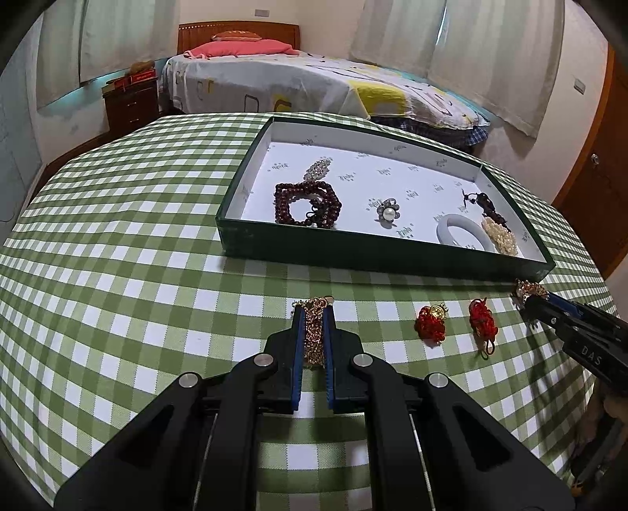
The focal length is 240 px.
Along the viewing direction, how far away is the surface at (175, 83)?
approximately 119.4cm
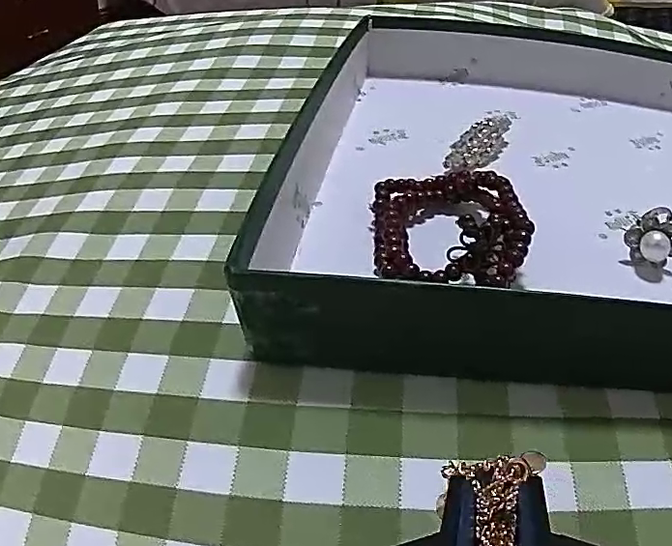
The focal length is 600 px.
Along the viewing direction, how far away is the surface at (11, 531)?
approximately 13.5cm
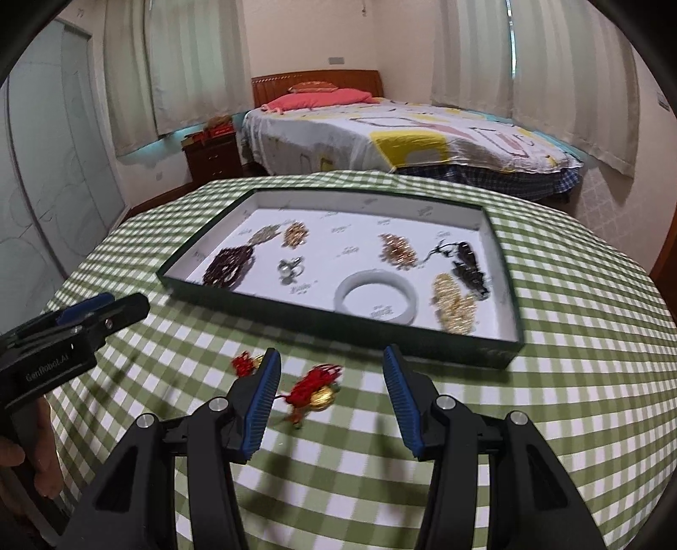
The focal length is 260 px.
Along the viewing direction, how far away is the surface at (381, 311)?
approximately 21.1cm
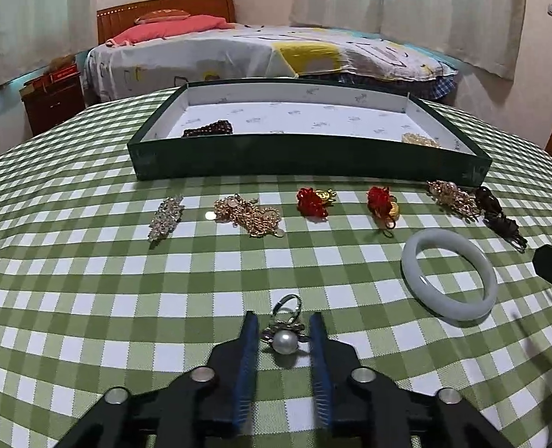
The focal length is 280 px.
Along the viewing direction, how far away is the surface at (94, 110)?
approximately 40.7cm
